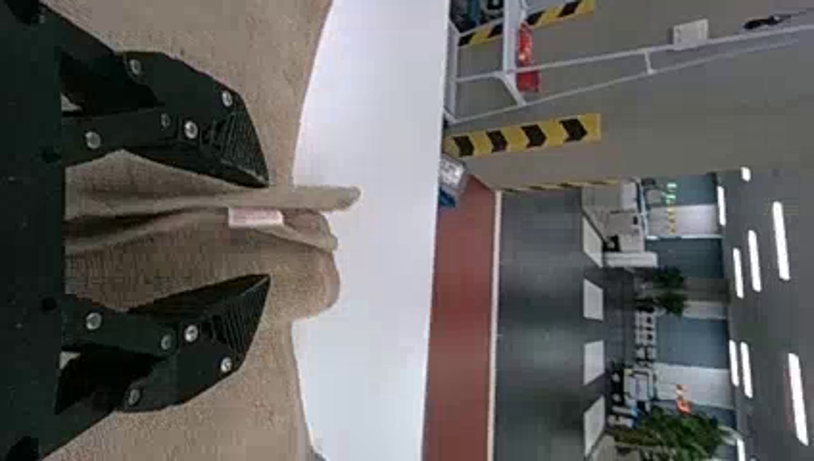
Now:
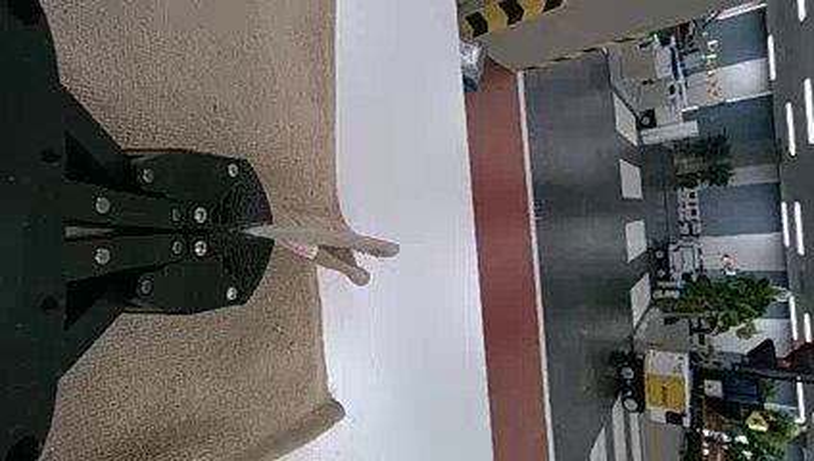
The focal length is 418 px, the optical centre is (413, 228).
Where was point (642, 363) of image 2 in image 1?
out of view
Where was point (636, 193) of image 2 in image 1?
[597, 314]
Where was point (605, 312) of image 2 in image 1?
[558, 434]
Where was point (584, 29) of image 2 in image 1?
[561, 167]
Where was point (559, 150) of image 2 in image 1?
[527, 267]
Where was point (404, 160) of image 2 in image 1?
[353, 385]
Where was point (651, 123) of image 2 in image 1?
[615, 248]
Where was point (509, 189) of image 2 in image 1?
[475, 302]
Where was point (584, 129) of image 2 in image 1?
[553, 248]
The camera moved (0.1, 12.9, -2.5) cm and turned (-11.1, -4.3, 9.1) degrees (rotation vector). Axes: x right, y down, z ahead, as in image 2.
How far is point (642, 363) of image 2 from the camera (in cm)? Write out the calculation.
Match in image 1: out of view, so can't triangulate
Depth by eye ≈ 490.7 cm
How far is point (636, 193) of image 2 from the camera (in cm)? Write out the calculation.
Match in image 1: (597, 314)
Lens distortion: small
Without the rotation = (597, 314) rotated by (11.1, 4.3, -9.1) degrees = (638, 201)
Shift in y = 201 − 193 = 8 px, too small to triangulate
Depth by eye ≈ 691.6 cm
